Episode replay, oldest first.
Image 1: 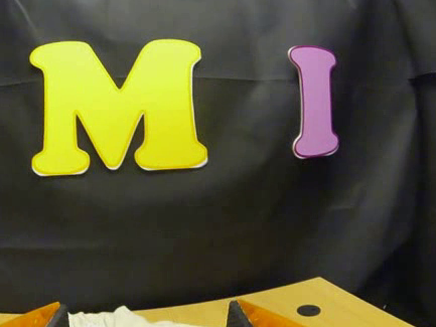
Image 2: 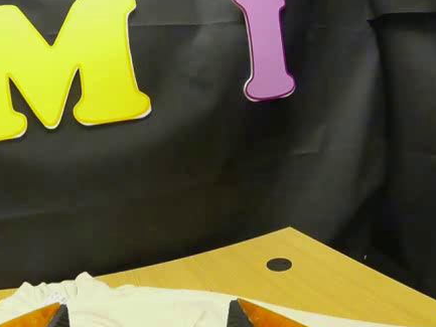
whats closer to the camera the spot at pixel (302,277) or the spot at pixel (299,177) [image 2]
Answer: The spot at pixel (302,277)
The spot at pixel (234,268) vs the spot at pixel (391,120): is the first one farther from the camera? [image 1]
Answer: No
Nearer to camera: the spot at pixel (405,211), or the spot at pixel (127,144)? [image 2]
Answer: The spot at pixel (127,144)
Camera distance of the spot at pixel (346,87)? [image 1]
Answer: 735 millimeters
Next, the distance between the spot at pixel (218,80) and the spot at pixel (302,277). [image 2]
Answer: 458 millimeters
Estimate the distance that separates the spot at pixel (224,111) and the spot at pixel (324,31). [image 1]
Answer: 359 millimeters
